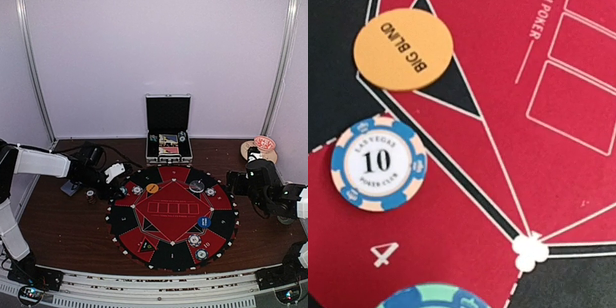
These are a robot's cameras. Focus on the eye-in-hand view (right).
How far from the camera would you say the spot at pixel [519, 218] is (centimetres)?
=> About 14 centimetres.
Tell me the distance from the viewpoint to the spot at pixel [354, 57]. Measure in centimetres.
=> About 15 centimetres.
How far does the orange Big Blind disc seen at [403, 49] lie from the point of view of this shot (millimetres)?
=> About 156 millimetres.
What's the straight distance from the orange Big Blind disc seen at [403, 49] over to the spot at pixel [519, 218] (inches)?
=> About 4 inches.
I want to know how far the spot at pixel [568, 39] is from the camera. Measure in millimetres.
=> About 171 millimetres.
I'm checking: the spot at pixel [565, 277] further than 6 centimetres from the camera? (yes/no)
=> Yes.
